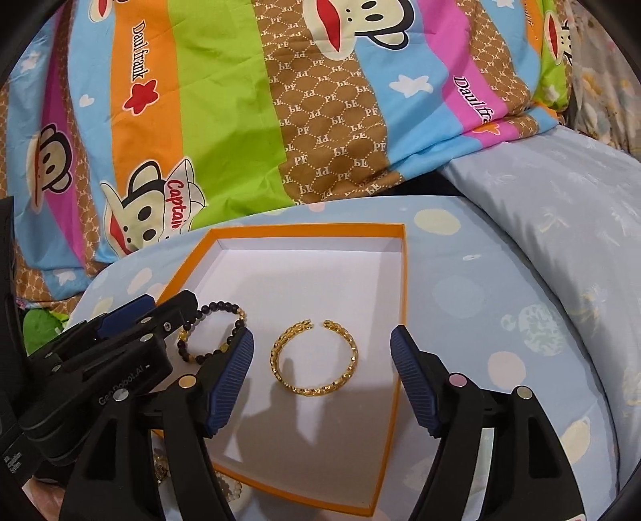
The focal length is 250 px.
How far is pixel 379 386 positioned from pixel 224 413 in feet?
0.330

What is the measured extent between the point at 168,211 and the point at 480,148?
475 millimetres

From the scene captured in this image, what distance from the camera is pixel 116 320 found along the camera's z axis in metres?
0.130

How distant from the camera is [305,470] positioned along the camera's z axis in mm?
110

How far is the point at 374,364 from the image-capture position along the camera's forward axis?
152 millimetres

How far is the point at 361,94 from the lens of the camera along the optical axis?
28.1 centimetres

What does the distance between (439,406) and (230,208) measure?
31.1cm

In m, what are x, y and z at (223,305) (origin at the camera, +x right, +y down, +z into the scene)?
(-0.087, 0.032, 0.208)

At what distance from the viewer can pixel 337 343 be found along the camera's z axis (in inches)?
6.63

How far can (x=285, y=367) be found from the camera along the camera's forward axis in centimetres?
16.2

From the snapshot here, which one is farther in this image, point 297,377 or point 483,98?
point 483,98

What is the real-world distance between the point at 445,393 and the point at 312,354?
0.109m

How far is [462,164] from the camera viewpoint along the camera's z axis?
0.832 feet

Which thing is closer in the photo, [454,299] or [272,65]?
[454,299]

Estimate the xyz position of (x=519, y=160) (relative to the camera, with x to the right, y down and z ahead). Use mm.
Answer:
(273, -151, 238)

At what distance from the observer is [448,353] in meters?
0.144

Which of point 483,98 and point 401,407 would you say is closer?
point 401,407
